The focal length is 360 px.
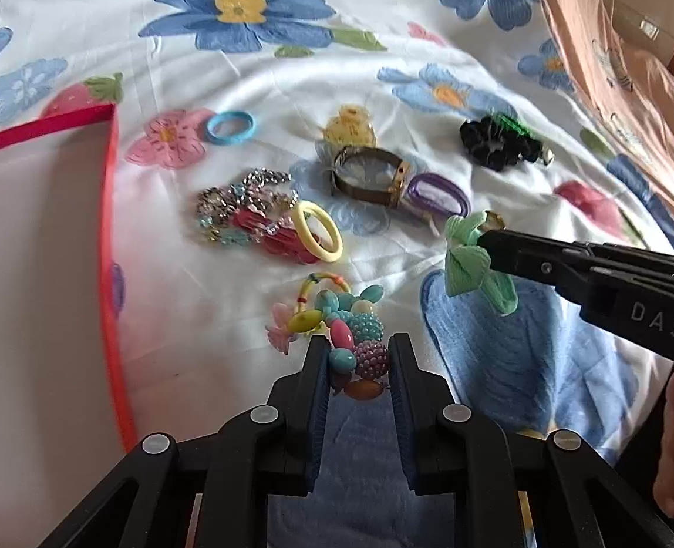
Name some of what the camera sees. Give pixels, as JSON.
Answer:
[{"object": "beaded bracelet", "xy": [349, 339]}]

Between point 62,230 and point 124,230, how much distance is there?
43mm

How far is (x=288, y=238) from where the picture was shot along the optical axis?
0.207 m

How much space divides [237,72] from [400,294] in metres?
0.277

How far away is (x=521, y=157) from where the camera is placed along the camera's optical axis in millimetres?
310

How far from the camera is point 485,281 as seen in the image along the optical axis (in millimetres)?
153

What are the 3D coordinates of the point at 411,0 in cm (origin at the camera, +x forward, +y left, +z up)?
(52.4, -13.1, 50.9)

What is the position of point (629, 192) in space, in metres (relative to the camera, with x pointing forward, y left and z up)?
(0.332, -0.361, 0.096)

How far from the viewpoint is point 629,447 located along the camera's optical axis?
163mm

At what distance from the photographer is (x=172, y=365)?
0.498ft

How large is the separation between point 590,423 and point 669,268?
101 millimetres

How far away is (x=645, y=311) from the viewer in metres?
0.076

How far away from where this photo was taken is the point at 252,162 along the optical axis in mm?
253

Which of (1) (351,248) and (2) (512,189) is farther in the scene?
(2) (512,189)

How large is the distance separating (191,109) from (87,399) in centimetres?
24.6

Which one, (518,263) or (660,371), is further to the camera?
(660,371)

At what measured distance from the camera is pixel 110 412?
129 millimetres

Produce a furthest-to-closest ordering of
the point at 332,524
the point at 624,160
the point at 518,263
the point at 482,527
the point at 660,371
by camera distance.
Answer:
the point at 624,160 → the point at 660,371 → the point at 518,263 → the point at 332,524 → the point at 482,527
